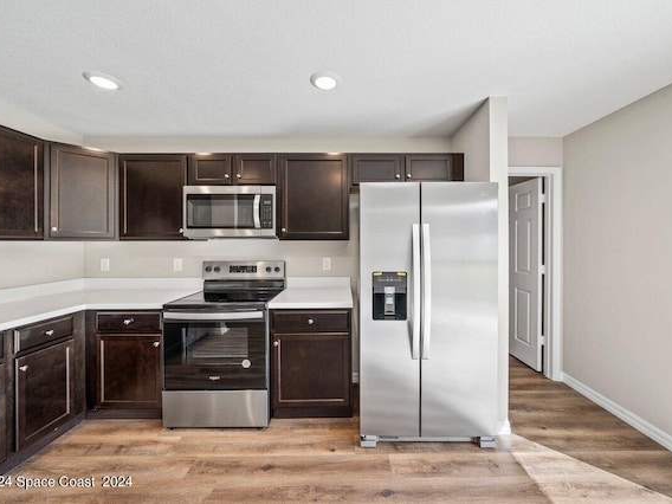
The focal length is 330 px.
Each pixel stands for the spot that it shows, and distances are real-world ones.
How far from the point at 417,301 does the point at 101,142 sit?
324 cm

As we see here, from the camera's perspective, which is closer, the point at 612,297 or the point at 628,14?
the point at 628,14

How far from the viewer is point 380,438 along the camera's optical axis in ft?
7.40

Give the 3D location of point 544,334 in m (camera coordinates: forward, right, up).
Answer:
(3.27, 2.13, -0.84)

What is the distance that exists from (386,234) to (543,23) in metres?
1.32

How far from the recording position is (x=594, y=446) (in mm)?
2137

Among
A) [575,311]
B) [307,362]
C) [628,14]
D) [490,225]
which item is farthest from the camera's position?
[575,311]

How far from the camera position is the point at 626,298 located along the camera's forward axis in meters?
2.44

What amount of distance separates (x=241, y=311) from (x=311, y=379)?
2.42 ft

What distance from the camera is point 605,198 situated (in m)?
2.63

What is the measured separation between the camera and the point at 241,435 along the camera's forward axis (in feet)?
7.77

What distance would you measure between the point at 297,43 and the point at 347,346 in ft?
6.50

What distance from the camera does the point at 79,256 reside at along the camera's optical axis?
314 centimetres

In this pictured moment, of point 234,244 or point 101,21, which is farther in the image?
point 234,244

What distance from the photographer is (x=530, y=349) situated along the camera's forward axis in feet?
11.3

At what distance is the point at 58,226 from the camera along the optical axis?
2.53 m

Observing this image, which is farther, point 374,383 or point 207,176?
point 207,176

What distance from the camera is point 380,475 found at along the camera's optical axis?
1.94 meters

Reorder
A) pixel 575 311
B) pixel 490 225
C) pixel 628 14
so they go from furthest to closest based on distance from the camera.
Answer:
pixel 575 311
pixel 490 225
pixel 628 14

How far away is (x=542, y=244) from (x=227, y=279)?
3.12 m

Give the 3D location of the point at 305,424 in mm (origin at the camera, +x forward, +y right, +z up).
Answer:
(2491, -224, -1301)

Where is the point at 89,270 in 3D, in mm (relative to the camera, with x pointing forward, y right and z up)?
(3188, -2326, -175)

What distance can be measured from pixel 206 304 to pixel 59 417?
1182 millimetres
